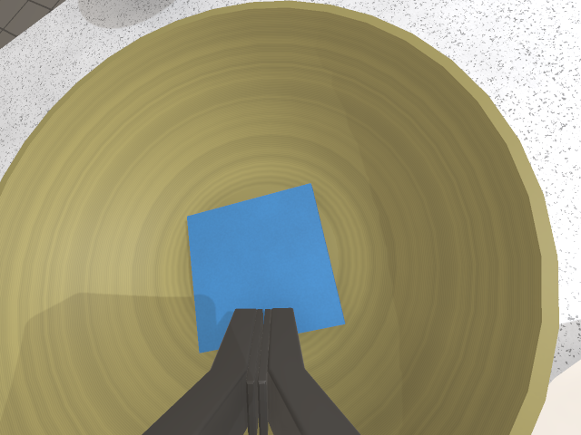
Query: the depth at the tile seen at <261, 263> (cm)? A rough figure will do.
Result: Its depth is about 12cm.
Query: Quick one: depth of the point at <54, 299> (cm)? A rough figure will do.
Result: About 11cm from the camera.
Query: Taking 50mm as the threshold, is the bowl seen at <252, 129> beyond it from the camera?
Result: Yes
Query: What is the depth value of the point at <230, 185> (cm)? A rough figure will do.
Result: I'd say 14cm.
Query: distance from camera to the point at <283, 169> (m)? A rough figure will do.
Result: Looks like 0.13m.
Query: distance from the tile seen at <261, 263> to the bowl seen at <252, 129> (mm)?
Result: Just about 59mm.
